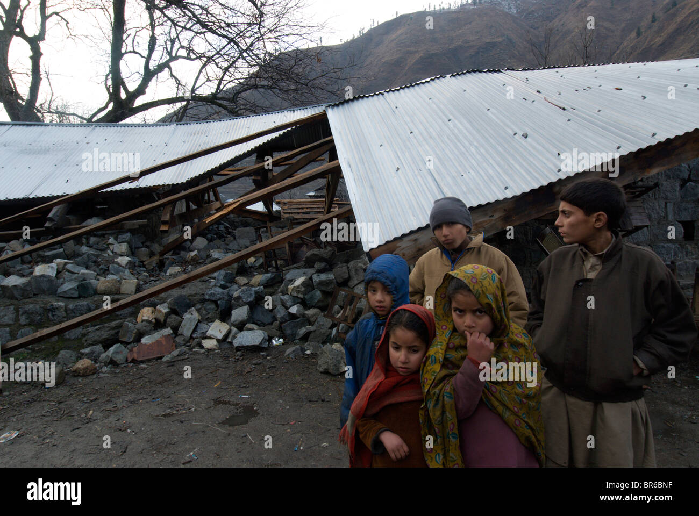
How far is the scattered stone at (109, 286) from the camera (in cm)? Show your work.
Edge pixels: (96, 287), (120, 287)
Real size ≈ 40.8 cm
Apparent size = 120 − 96 = 24 px
Focal length ≈ 410 px
Depth = focal length × real size ÷ apparent size = 410 × 40.8 ÷ 24 = 697.0 cm
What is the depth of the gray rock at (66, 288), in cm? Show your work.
Edge pixels: (56, 291), (78, 291)
Real size ≈ 36.2 cm
Apparent size = 78 − 56 = 22 px
Depth = focal length × real size ÷ apparent size = 410 × 36.2 ÷ 22 = 674.6 cm
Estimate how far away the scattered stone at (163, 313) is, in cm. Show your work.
Edge pixels: (162, 303), (162, 325)
Real size ≈ 32.3 cm
Apparent size = 325 − 303 = 22 px
Depth = focal length × real size ÷ apparent size = 410 × 32.3 ÷ 22 = 602.0 cm
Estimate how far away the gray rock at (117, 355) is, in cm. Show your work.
Edge pixels: (102, 355), (127, 355)
Real size ≈ 32.4 cm
Apparent size = 127 − 102 = 25 px
Depth = focal length × real size ÷ apparent size = 410 × 32.4 ÷ 25 = 531.4 cm
